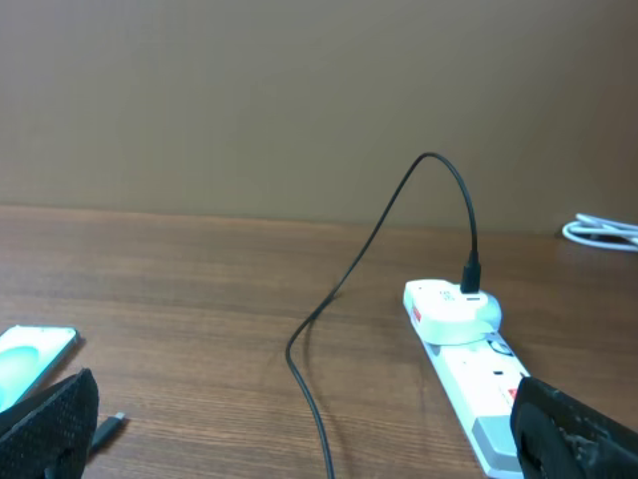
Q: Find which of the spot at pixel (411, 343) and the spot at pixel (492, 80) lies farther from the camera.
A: the spot at pixel (492, 80)
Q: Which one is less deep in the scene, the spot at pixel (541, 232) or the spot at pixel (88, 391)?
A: the spot at pixel (88, 391)
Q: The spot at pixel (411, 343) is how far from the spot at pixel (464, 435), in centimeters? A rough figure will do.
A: 10 cm
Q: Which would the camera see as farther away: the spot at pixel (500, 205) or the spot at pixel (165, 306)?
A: the spot at pixel (500, 205)
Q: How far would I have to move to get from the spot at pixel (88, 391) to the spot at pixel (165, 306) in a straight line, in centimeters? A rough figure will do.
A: 37 cm
